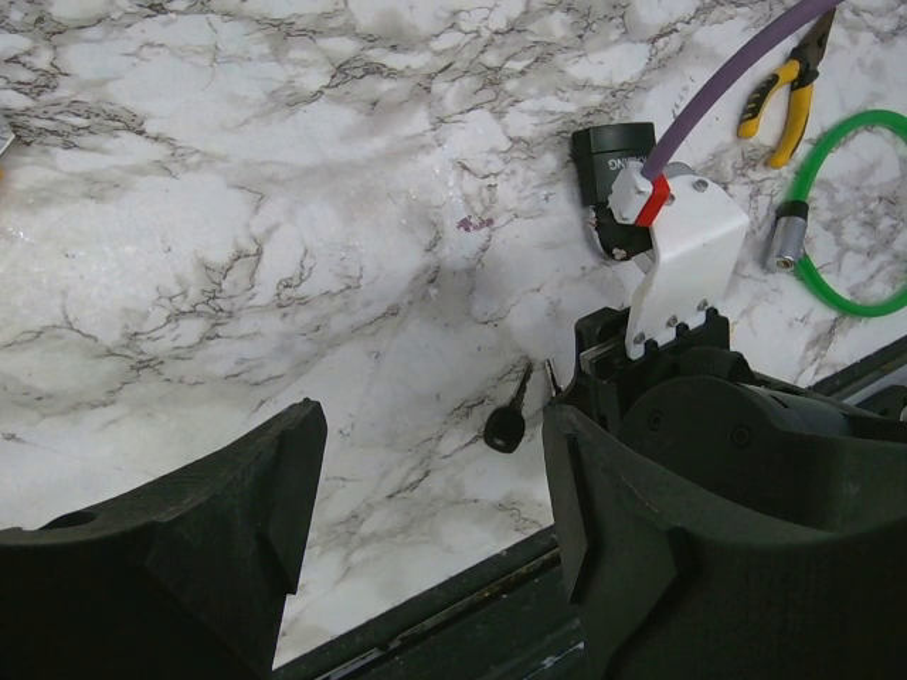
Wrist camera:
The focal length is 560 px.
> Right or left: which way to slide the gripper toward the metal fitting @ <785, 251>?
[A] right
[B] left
A
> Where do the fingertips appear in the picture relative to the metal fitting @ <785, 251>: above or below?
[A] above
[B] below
B
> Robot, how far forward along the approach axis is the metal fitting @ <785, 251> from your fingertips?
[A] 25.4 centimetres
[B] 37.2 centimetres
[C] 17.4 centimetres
A
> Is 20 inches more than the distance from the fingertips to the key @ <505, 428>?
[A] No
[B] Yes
B
